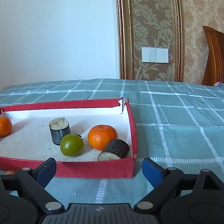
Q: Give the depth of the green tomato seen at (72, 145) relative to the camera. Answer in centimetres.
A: Looks like 20.9 cm.
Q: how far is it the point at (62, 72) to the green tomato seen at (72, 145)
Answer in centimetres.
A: 77.5 cm or so.
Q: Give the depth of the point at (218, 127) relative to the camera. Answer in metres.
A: It's roughly 0.290 m from the lens.
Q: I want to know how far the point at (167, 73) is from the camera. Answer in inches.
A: Maybe 35.6 in.
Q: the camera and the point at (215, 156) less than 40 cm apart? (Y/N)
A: Y.
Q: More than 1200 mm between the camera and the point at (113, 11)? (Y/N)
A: N.
